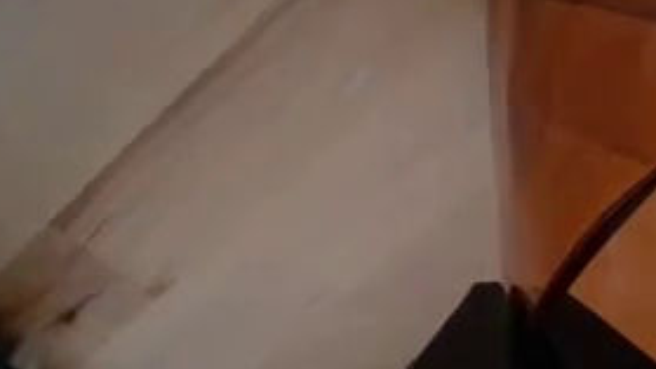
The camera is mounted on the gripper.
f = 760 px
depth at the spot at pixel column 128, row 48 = 24.9 centimetres
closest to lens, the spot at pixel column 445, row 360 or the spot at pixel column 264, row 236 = The spot at pixel column 445, row 360
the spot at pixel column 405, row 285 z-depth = 28.6 centimetres
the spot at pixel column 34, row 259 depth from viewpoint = 29.0 centimetres
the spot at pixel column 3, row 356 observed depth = 31.2 centimetres
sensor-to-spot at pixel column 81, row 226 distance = 28.2 centimetres
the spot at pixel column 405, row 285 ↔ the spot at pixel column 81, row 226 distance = 11.6 centimetres
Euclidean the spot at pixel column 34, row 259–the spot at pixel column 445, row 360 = 24.1 centimetres
